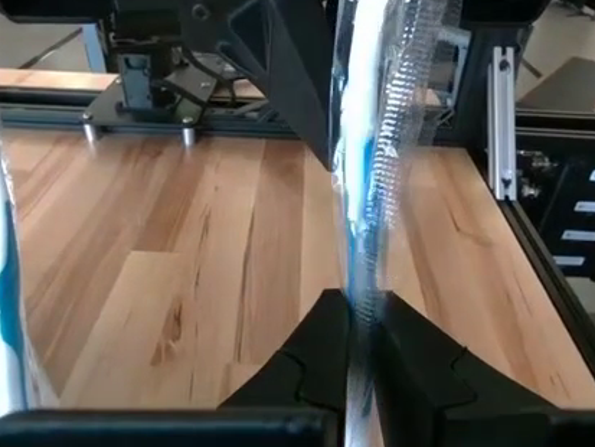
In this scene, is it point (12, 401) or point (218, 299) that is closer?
point (12, 401)

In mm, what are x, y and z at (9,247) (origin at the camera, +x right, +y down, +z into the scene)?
(-99, 8, 163)

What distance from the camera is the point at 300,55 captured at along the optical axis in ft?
0.37

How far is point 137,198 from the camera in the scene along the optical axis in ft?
1.39

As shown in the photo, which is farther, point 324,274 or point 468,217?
point 468,217

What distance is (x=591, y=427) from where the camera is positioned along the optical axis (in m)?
0.03

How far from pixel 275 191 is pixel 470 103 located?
23.2 centimetres

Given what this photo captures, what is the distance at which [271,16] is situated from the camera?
0.11 m

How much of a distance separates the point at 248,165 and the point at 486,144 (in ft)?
0.84

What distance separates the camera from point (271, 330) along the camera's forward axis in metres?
0.30

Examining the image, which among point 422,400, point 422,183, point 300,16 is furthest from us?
point 422,183

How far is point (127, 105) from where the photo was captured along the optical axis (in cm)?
51.9

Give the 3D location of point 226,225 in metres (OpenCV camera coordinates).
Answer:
(-0.059, 0.002, 0.394)

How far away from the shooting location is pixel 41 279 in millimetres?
335

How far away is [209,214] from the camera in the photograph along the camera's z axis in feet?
1.33

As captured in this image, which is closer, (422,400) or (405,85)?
(422,400)

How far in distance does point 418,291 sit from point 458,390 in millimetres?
283

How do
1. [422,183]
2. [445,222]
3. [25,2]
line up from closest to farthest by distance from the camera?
1. [25,2]
2. [445,222]
3. [422,183]

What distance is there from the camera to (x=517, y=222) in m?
0.41

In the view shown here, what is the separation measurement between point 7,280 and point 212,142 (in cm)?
37.0

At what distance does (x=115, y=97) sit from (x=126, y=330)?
0.34 meters

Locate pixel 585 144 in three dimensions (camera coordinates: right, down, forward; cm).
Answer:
(32.5, -8.9, 51.6)

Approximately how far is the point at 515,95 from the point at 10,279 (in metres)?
0.46
